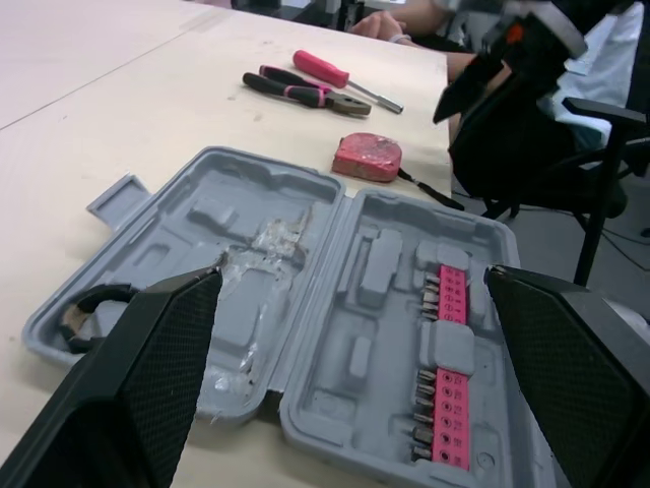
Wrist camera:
- What's the extra depth of point (x=251, y=76) beyond point (x=355, y=221)?
1. 9.4 centimeters
2. 18.8 centimeters
- 2
- Check if point (x=106, y=62) is closer to camera than point (x=235, y=314).
1. No
2. Yes
- 1
- If you stretched a string from point (x=106, y=62) straight to point (x=235, y=314), how long would it be?
1. 60.1 centimeters
2. 19.3 centimeters
3. 28.2 centimeters
4. 41.2 centimeters
- 4
- Tell me how much more distant point (x=353, y=99) is than point (x=411, y=186).
1. 19.9 centimeters
2. 9.6 centimeters
3. 4.6 centimeters
- 2
